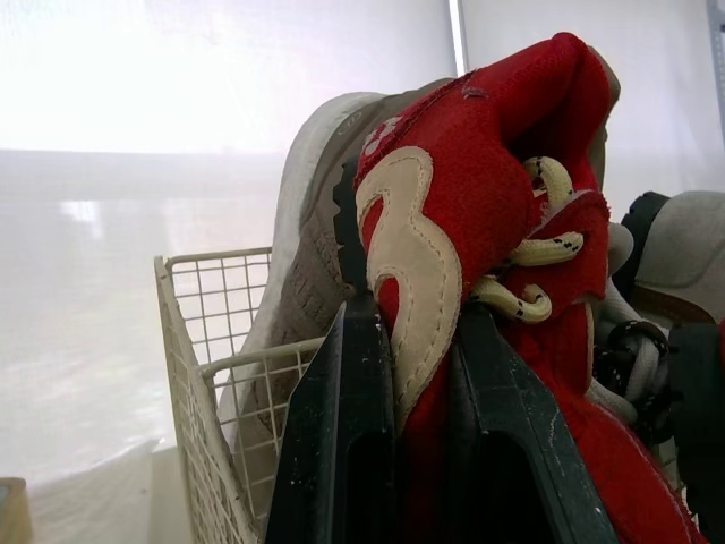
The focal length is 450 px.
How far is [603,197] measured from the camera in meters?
0.10

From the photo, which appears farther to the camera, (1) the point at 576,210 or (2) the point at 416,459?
(1) the point at 576,210

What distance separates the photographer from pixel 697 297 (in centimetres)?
17.0

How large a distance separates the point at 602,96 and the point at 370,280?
2.58 inches

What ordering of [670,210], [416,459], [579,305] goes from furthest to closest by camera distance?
[670,210], [579,305], [416,459]

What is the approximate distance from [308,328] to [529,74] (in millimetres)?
123

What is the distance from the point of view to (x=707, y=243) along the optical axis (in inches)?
6.50

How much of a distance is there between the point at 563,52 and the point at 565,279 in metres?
0.05

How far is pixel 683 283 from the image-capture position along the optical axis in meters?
0.17

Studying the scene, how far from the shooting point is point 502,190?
78 mm

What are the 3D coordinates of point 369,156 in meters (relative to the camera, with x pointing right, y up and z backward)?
(0.001, 0.024, -0.096)

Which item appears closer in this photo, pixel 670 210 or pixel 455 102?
pixel 455 102

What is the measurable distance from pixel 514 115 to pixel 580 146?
0.02 m

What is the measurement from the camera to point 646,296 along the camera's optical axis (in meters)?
0.19

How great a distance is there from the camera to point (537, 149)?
100 mm

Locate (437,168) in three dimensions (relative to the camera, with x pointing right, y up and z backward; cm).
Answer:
(1.3, 1.8, -7.9)

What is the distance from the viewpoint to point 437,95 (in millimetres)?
93

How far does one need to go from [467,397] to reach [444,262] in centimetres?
2.1

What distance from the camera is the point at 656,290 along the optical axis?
7.17 inches

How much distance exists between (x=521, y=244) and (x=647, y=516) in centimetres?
5.1

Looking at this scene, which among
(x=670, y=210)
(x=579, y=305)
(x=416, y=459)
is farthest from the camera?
(x=670, y=210)

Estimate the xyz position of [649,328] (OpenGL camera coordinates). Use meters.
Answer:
(0.092, -0.019, -0.144)
